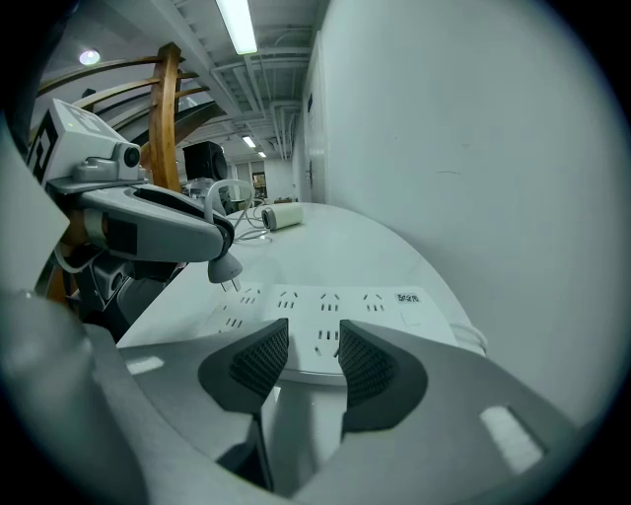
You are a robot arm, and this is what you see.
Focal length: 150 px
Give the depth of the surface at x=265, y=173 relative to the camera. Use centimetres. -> 349.3 cm.
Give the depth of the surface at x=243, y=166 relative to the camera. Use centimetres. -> 336.5 cm.
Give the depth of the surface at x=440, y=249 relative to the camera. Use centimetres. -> 24.8 cm.
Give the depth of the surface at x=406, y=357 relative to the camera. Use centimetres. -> 5.2 cm.
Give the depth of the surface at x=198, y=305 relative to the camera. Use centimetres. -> 17.3 cm.
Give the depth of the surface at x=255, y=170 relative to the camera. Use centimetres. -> 345.0 cm.
